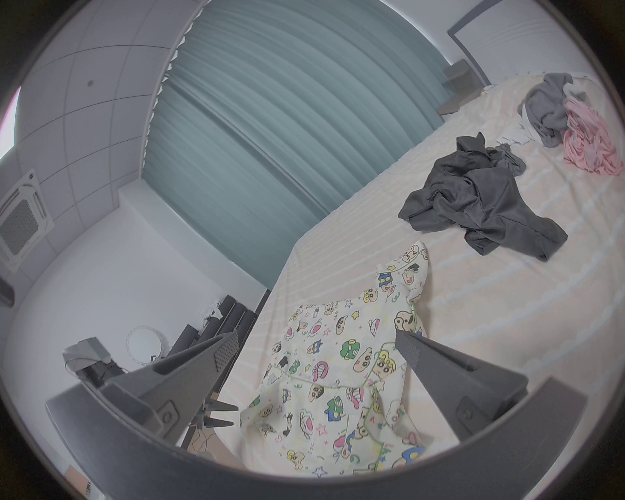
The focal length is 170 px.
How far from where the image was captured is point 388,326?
0.253m

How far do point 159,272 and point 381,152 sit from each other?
2.978 m

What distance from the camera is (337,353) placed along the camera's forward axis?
351 mm

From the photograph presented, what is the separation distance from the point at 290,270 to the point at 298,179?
34.23 inches

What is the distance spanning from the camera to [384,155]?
1201mm

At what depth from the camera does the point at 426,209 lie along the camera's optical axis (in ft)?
1.228

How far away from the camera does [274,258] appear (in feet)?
7.232

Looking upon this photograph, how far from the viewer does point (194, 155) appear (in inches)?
59.02

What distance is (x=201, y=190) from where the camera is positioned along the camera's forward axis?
1776mm

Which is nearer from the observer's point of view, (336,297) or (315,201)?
(336,297)

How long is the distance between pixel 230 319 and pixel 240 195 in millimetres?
1606

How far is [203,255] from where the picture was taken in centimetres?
217.8

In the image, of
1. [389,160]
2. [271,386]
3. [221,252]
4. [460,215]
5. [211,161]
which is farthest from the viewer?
[221,252]

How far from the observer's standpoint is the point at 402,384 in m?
0.195

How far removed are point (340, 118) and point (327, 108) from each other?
0.126 metres

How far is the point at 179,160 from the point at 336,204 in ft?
6.481

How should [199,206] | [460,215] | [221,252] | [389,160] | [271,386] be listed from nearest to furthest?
1. [460,215]
2. [271,386]
3. [389,160]
4. [199,206]
5. [221,252]

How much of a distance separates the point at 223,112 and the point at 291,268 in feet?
5.174

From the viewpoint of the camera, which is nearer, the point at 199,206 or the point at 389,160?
the point at 389,160

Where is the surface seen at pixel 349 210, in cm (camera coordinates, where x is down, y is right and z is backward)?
(-25.0, 22.8, -101.7)

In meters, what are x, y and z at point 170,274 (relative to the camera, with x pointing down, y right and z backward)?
(0.342, -2.005, -1.919)

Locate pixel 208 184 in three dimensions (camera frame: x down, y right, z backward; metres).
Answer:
(-0.774, -1.216, -1.705)

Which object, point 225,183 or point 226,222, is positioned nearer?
point 225,183
